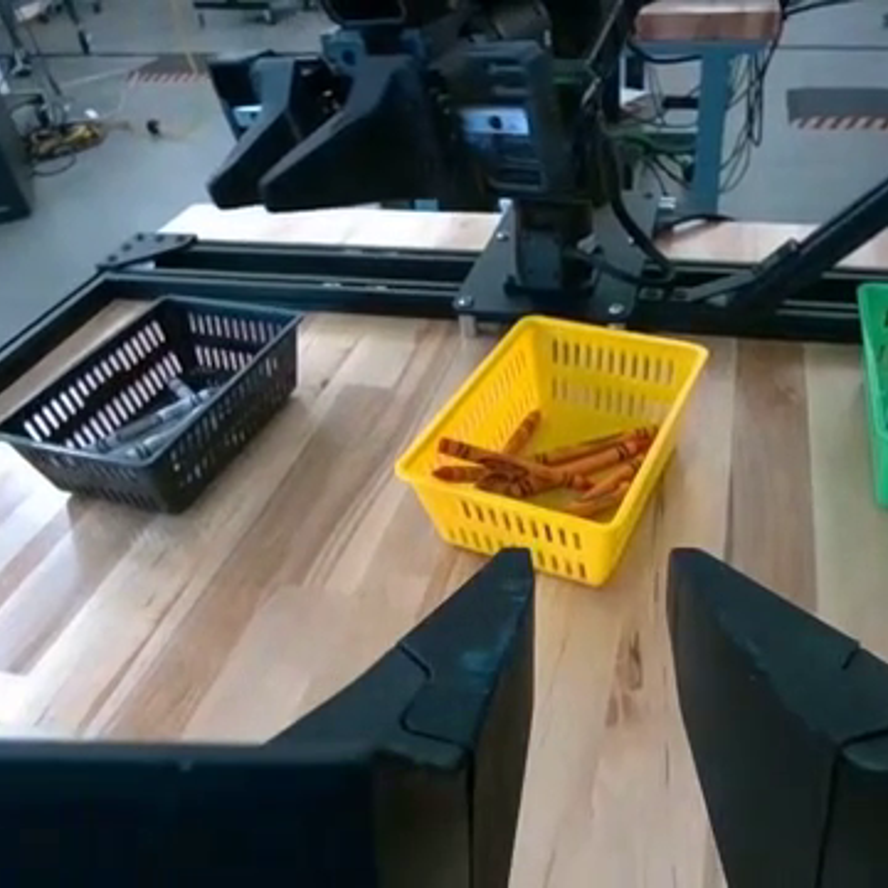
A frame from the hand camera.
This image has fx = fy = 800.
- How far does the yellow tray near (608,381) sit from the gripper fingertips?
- 36.5 cm
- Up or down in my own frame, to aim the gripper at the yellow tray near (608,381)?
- down
